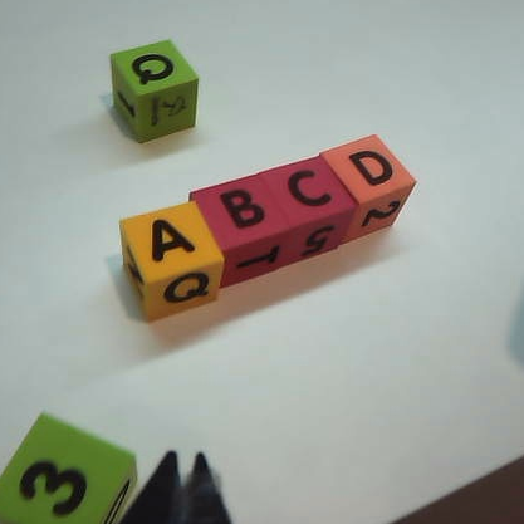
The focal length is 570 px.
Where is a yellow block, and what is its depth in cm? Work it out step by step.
Pixel: (171, 251)
Opposite edges: (158, 210), (188, 308)
Size in the image = √((188 - 158)² + (308 - 210)²) = 102 px
True size ≈ 6.7 cm
Distance = focal length × true size / size in the image = 570 × 6.7 / 102 = 37.4 cm
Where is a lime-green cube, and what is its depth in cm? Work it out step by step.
Pixel: (155, 82)
Opposite edges: (145, 45), (167, 133)
Size in the image = √((167 - 145)² + (133 - 45)²) = 91 px
True size ≈ 6.9 cm
Distance = focal length × true size / size in the image = 570 × 6.9 / 91 = 43.2 cm
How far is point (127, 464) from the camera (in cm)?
27.2
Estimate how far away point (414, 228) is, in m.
0.443
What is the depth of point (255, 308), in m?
0.386
